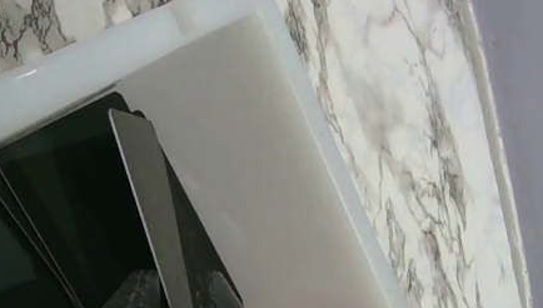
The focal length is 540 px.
Tell me if the surface at (185, 20) is farther away than the surface at (426, 41).
nope

Along the viewing direction, how far away is the surface at (106, 208)?
16.6cm

What's the camera's distance to the surface at (243, 257)?
19.7cm

Which object has the greater depth, the surface at (20, 46) or the surface at (393, 109)?
the surface at (393, 109)

Need depth of the surface at (192, 93) from the camera.
17.1cm

